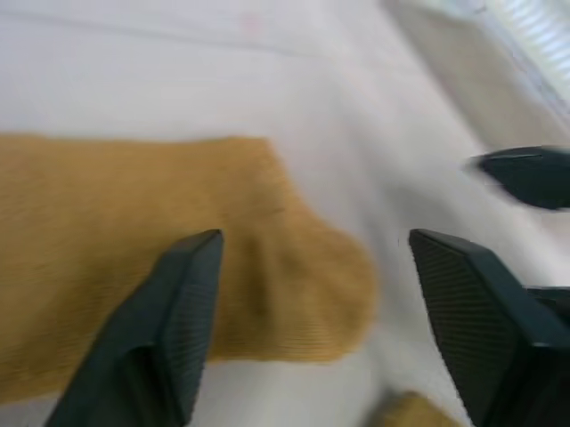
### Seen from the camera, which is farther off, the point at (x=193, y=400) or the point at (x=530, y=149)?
The point at (x=530, y=149)

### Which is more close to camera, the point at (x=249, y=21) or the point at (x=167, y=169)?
The point at (x=167, y=169)

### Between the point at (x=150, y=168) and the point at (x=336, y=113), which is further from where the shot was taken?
The point at (x=336, y=113)

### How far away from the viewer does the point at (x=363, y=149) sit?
Around 0.214 meters

